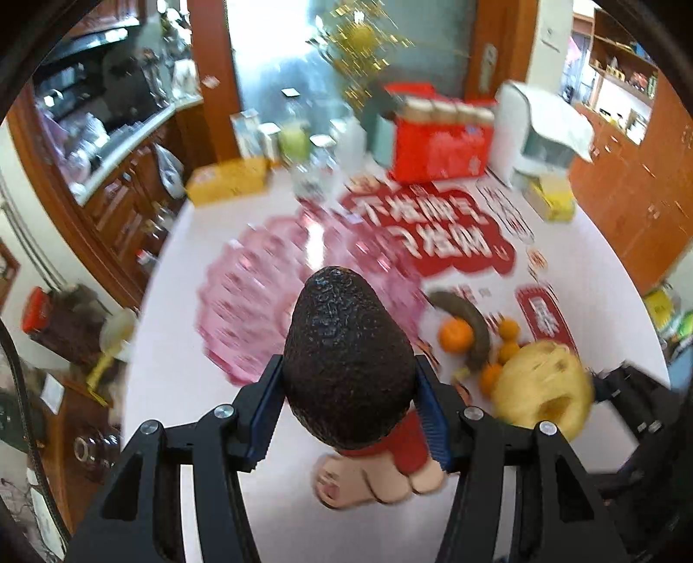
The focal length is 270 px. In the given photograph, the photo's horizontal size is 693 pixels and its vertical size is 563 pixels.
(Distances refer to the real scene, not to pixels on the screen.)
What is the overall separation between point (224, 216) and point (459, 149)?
1.756ft

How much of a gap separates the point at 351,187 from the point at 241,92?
38.6 cm

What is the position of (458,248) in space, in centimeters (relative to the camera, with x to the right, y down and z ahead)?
(20.4, -8.1, 44.2)

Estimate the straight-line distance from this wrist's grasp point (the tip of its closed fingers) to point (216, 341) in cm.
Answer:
20.7

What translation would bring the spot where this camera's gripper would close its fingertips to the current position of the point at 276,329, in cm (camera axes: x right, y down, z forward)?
(-9.2, 1.3, 21.6)

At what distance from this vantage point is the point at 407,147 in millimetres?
483

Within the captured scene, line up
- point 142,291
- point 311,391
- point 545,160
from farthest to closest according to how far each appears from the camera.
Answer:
point 142,291, point 545,160, point 311,391

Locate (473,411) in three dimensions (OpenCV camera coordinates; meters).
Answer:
(0.043, 0.039, 0.075)

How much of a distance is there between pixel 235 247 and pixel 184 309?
0.14m

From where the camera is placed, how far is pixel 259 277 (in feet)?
1.21

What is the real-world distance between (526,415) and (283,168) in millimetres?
666

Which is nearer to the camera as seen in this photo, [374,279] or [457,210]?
[374,279]

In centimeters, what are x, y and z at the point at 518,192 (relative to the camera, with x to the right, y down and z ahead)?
(47.2, -27.4, 57.4)

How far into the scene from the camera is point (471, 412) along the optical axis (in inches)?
2.92

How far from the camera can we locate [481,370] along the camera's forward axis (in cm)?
31.2

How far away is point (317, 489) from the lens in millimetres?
235

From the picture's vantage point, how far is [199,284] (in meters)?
0.40

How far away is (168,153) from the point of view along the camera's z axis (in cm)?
132.3

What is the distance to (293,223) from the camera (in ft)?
1.26

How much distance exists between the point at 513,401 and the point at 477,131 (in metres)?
0.60

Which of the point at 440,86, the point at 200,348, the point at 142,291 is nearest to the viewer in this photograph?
the point at 200,348

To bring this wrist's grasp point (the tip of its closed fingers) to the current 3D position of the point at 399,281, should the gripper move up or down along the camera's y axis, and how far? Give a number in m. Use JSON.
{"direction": "up", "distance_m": 0.051}

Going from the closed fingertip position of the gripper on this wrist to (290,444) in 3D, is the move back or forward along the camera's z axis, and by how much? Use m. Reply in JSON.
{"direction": "forward", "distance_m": 0.135}

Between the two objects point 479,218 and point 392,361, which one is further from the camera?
point 479,218

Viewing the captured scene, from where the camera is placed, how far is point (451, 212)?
0.50 m

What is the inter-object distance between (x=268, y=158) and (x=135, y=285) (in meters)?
1.04

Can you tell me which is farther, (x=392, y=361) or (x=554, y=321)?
(x=554, y=321)
